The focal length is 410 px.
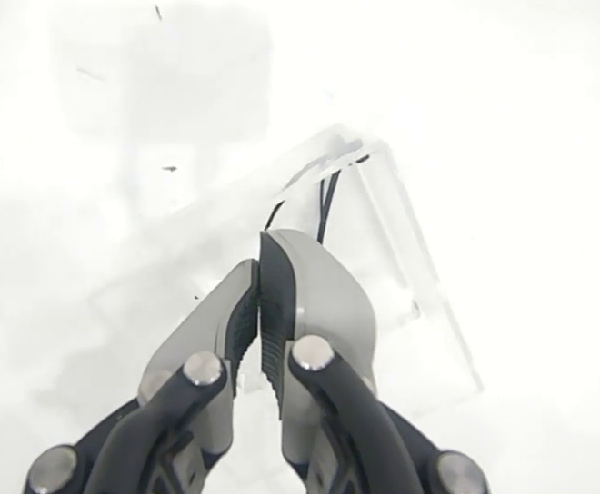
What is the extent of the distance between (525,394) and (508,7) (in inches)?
6.35

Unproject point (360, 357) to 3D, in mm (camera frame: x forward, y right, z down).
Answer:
(89, 12, 24)

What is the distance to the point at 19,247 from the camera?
0.140 meters

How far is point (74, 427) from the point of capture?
6.88 inches

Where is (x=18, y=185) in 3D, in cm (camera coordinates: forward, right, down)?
(13.2, -9.9, -2.1)

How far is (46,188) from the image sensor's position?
134mm

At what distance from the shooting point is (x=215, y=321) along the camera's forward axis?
0.094 m

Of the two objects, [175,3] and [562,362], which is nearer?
[175,3]

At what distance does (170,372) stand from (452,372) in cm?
14.5

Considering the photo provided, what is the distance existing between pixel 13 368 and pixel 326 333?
151 mm

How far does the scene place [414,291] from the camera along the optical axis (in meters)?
0.169

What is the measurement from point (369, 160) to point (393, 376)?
9.8 cm

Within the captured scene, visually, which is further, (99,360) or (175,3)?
(99,360)

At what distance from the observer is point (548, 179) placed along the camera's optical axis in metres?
0.159

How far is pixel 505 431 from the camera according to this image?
20.7 cm

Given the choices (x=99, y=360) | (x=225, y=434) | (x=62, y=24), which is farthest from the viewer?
(x=99, y=360)

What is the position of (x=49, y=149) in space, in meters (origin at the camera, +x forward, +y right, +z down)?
(0.130, -0.086, -0.033)

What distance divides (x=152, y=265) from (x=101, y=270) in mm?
20

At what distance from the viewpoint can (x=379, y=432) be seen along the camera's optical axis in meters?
0.072

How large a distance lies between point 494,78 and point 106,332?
17.0cm

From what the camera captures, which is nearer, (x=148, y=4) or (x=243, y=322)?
(x=243, y=322)

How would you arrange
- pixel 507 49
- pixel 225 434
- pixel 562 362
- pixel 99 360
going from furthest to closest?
pixel 562 362, pixel 99 360, pixel 507 49, pixel 225 434

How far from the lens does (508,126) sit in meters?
0.149
